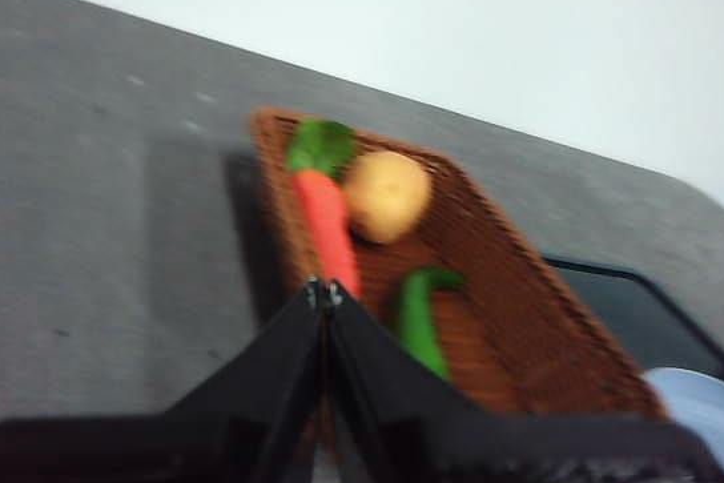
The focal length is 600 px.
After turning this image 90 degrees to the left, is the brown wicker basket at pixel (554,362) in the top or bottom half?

Top.

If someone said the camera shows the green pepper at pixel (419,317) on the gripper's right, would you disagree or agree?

Agree.

